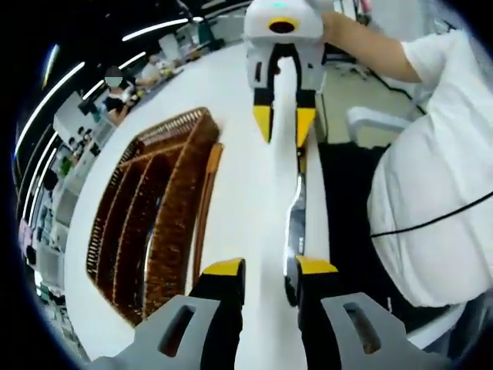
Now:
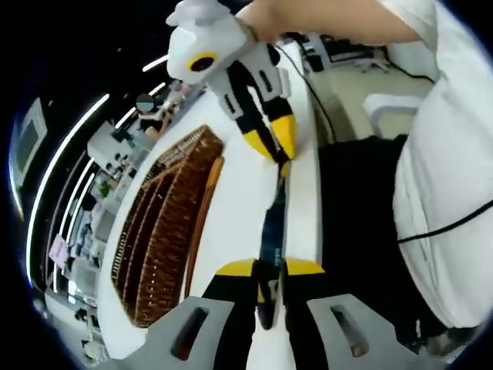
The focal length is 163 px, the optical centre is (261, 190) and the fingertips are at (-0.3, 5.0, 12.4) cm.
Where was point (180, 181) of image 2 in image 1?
[182, 164]
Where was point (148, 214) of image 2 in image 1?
[136, 199]
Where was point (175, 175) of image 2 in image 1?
[176, 157]
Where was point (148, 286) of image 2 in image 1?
[153, 284]
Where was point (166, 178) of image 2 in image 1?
[156, 159]
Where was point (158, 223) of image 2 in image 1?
[161, 211]
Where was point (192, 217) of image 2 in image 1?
[191, 205]
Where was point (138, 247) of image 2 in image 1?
[125, 237]
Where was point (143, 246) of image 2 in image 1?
[134, 236]
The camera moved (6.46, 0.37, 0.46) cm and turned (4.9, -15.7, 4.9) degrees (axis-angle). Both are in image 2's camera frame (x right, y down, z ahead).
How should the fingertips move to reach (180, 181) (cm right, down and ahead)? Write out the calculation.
Match in image 1: (182, 164)
Lens distortion: small
With the camera's turn undone = (182, 164) rotated by (-4.9, 15.7, -4.9) degrees = (231, 184)
Disparity in x = 231 - 180 = 51 px
Pixels from centre = 231 - 261 = -30 px
Depth = (focal length × move right - pixels from centre × move ahead) / disparity = (163 × 6.46 - (-30) × 0.46) / 51 = (1052.98 - (-13.8)) / 51 = 1066.78 / 51 = 20.9 cm
Right of the camera ≈ -11.5 cm
Down from the camera ≈ -1.2 cm
From the fingertips = (right, down, depth) - fingertips = (-11.5, -1.2, 20.9) - (-0.3, 5.0, 12.4) = (-11.2, -6.2, 8.5) cm
Between the fingers? no
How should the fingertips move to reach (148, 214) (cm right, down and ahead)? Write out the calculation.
Match in image 1: (136, 199)
Lens distortion: significant, but it mostly cancels in the depth
With the camera's turn undone = (136, 199) rotated by (-4.9, 15.7, -4.9) degrees = (197, 218)
Disparity in x = 197 - 148 = 49 px
Pixels from centre = 197 - 261 = -64 px
Depth = (focal length × move right - pixels from centre × move ahead) / disparity = (163 × 6.46 - (-64) × 0.46) / 49 = (1052.98 - (-29.44)) / 49 = 1082.42 / 49 = 22.1 cm
Right of the camera ≈ -18.9 cm
Down from the camera ≈ 4.1 cm
From the fingertips = (right, down, depth) - fingertips = (-18.9, 4.1, 22.1) - (-0.3, 5.0, 12.4) = (-18.6, -0.9, 9.7) cm
Between the fingers? no
